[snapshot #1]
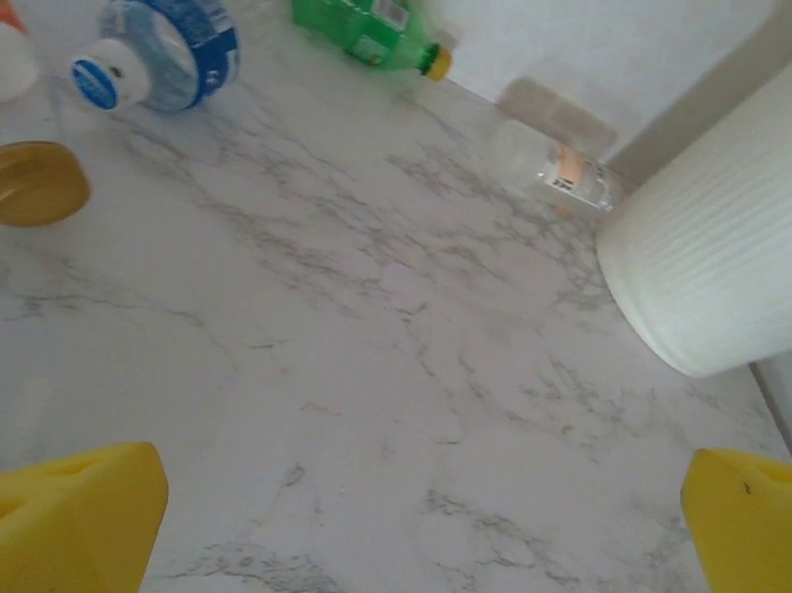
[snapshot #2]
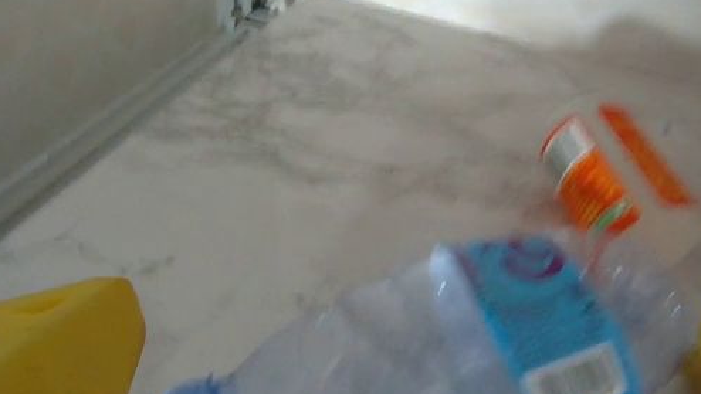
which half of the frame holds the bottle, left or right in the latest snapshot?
Right
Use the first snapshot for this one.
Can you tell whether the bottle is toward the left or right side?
Left
